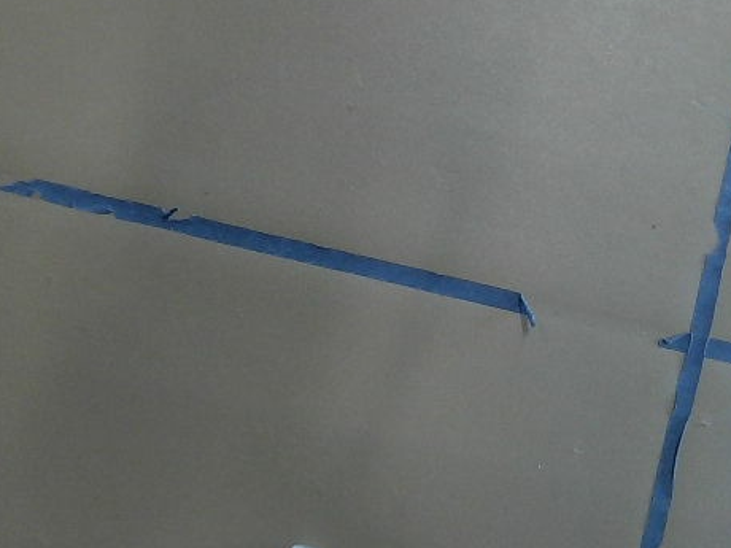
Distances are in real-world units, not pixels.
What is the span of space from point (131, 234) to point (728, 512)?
325 mm

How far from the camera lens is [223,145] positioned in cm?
37.1

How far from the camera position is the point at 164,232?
369 millimetres

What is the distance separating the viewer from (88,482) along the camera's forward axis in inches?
14.15

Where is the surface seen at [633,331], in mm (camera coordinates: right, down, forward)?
(133, 28, 358)

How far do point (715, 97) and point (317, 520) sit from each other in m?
0.29

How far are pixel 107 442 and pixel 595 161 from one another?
0.28m

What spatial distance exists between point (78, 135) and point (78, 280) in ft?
0.24

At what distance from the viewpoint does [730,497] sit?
0.35m

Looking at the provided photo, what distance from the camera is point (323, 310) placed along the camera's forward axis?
1.191 feet

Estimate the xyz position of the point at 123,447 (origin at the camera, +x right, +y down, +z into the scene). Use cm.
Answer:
(-11.8, 8.5, 36.0)

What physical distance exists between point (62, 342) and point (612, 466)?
276mm

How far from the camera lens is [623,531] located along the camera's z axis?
350mm

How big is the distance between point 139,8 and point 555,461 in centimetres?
30.6

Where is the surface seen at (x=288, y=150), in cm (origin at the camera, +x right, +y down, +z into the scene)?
(-3.8, -6.1, 37.0)

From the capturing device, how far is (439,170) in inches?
14.46

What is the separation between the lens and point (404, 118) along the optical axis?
37.0 centimetres

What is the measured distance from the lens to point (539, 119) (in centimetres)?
36.8
